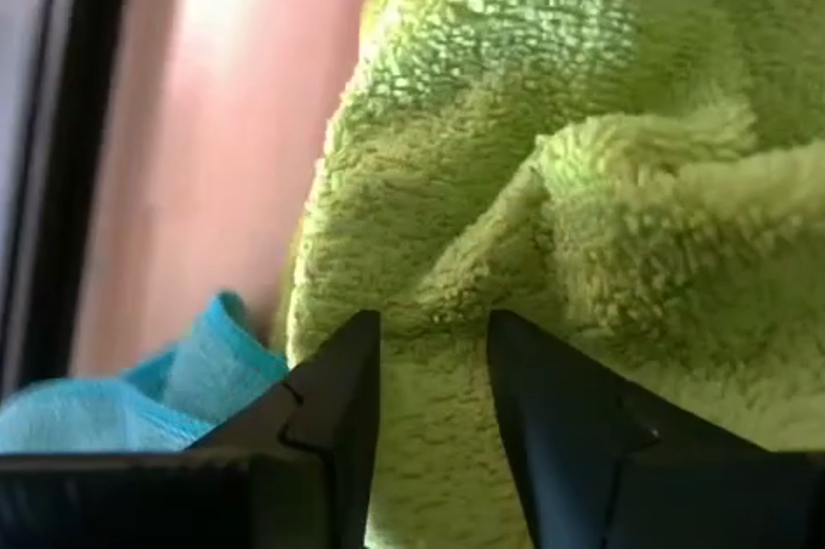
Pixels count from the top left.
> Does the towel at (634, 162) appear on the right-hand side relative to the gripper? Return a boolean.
true
